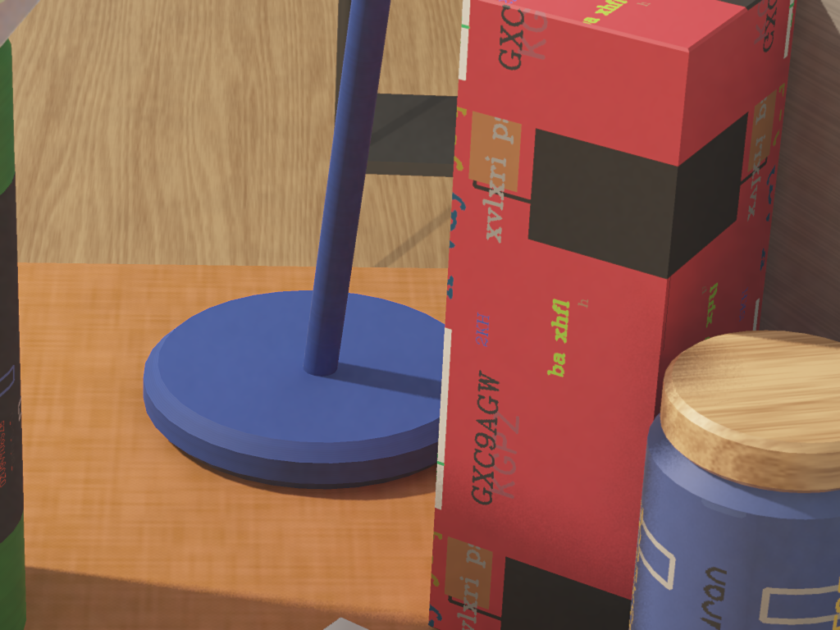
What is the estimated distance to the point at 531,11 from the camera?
74.0 centimetres

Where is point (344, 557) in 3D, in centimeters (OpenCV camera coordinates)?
(-2.4, 7.8, 87.7)

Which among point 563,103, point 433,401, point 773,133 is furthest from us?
point 433,401

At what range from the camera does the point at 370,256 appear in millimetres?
2995

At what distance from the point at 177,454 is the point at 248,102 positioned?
244.8 cm

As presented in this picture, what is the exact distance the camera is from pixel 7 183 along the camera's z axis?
760 millimetres

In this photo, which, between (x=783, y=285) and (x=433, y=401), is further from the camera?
(x=433, y=401)

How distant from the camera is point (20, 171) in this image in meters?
3.151

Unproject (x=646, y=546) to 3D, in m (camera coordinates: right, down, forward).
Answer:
(0.061, 0.063, 0.742)

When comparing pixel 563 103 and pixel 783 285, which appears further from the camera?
pixel 783 285

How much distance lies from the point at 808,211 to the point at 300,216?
2292mm

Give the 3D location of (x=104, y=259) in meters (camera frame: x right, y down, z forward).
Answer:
(-0.340, -0.060, 2.959)

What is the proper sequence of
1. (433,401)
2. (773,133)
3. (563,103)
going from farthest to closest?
(433,401) > (773,133) > (563,103)

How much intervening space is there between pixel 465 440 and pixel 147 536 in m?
0.131

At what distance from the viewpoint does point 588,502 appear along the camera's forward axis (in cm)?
79.4

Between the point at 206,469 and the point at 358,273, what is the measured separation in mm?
159

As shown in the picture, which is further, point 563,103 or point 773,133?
point 773,133

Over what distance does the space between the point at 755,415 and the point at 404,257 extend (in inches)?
90.05

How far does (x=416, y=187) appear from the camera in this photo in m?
3.159

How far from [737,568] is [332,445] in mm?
220

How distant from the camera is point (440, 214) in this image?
10.163 ft

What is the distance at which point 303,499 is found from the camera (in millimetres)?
908

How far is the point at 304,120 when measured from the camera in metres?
3.317
